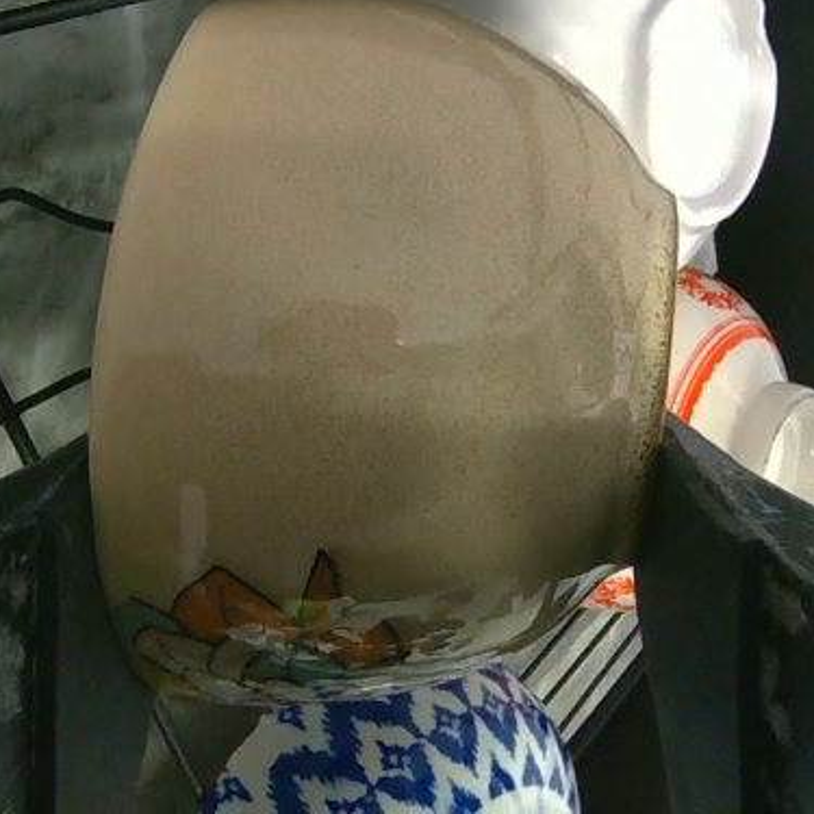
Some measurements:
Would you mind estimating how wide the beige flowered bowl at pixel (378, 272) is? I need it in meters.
0.07 meters
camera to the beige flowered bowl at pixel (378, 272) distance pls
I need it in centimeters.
10 centimeters
